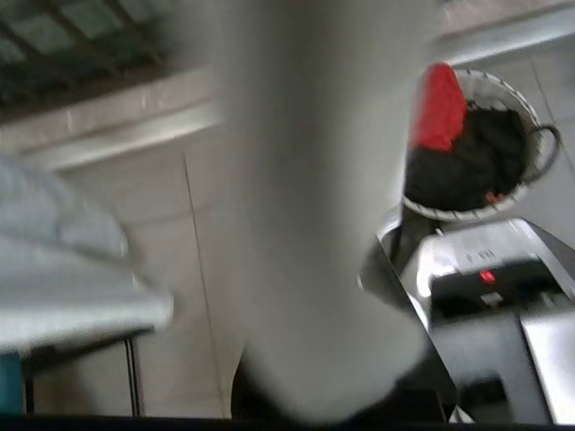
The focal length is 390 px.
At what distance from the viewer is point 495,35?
1.054 metres

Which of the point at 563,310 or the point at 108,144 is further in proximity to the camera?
the point at 108,144

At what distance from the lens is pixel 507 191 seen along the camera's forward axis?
0.854 metres

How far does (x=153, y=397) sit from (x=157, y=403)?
0.021 m

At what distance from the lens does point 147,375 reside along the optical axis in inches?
47.20

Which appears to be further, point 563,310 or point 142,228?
point 142,228

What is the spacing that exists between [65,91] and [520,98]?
1196 millimetres

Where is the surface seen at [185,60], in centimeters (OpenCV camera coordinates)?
(-28.5, -43.6, 109.1)

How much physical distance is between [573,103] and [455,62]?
0.377 meters

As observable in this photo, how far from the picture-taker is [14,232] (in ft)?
2.032

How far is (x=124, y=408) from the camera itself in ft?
3.857

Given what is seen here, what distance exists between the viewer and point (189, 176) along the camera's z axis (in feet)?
4.449

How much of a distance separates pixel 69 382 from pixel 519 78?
171.1cm

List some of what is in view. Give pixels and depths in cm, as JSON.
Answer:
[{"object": "black garment", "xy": [468, 161], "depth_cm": 88.6}, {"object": "red cloth", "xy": [439, 107], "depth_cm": 87.2}, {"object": "laundry basket", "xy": [510, 90], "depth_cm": 87.2}]

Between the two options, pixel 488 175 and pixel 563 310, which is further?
pixel 488 175

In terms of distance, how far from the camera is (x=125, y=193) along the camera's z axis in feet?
4.513

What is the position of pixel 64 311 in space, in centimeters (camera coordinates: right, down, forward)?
(-34.5, 14.9, 59.8)

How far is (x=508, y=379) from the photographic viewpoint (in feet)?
1.045
